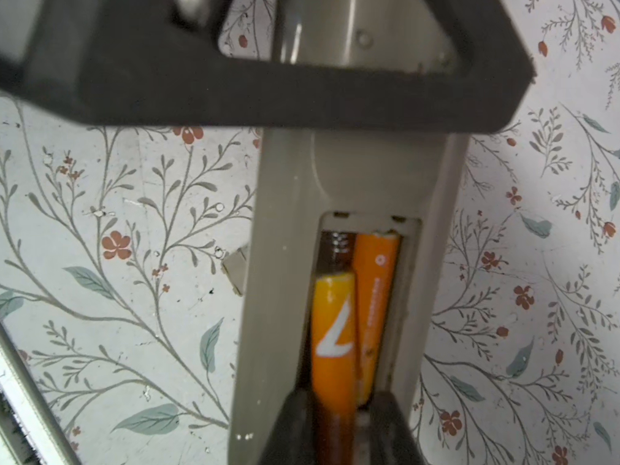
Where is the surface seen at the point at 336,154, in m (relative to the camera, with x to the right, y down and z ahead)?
(0.006, -0.015, 0.083)

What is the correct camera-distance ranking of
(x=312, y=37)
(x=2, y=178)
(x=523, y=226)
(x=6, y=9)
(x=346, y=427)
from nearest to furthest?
1. (x=6, y=9)
2. (x=312, y=37)
3. (x=346, y=427)
4. (x=2, y=178)
5. (x=523, y=226)

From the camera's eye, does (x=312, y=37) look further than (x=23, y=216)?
No

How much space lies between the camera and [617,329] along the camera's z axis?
1.009ft

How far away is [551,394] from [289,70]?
31.9 centimetres

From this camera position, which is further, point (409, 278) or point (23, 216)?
point (23, 216)

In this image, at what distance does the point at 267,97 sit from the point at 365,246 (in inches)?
1.69

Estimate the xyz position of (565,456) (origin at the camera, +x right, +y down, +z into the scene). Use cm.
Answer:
(18.1, 14.5, 29.6)

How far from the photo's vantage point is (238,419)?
0.109 m

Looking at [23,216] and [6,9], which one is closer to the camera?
[6,9]

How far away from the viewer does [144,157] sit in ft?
0.828

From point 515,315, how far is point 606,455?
117 millimetres

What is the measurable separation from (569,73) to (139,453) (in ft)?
1.271

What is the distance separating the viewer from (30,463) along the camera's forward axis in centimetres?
24.5

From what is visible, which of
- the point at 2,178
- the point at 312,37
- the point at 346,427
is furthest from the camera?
the point at 2,178

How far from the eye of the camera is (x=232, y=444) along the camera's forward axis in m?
0.112

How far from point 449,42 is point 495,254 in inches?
9.59

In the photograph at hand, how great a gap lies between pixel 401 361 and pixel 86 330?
203 millimetres

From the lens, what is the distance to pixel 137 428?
24.9 centimetres

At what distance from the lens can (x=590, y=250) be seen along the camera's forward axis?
306 millimetres

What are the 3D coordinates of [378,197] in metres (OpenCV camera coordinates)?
(0.015, -0.007, 0.088)

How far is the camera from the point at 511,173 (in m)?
0.296

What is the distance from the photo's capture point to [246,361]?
103mm
